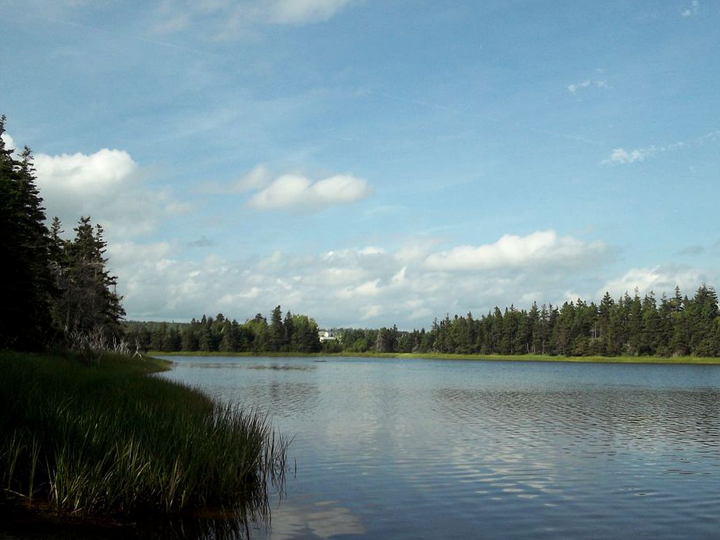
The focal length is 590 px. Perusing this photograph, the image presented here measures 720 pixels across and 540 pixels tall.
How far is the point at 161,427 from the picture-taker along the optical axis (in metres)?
15.5

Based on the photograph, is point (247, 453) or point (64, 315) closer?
point (247, 453)

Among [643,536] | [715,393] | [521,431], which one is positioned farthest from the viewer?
[715,393]

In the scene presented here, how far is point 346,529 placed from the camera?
13520mm

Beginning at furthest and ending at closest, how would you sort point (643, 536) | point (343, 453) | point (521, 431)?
1. point (521, 431)
2. point (343, 453)
3. point (643, 536)

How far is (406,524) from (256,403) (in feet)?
94.0

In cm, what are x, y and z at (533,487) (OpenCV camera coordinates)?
(523, 658, 1791)

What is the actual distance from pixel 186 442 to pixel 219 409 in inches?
280

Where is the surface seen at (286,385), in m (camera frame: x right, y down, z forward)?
(-7.35, 11.68, 60.07)

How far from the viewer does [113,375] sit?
28.0m

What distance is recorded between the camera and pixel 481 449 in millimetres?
24132

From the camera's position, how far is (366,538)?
42.1ft

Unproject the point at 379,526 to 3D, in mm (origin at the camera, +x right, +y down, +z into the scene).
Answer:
(452, 5919, 13753)

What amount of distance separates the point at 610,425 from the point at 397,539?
2296 centimetres

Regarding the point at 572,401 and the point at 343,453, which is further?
the point at 572,401

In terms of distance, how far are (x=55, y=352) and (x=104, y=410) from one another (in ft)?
92.2

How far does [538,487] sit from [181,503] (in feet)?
34.3

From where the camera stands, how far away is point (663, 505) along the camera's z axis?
16.1m

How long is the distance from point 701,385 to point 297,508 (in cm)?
6246

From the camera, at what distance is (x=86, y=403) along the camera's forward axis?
1808cm

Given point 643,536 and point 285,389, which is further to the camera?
point 285,389

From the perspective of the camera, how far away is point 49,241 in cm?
5024

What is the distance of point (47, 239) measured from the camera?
4942 centimetres
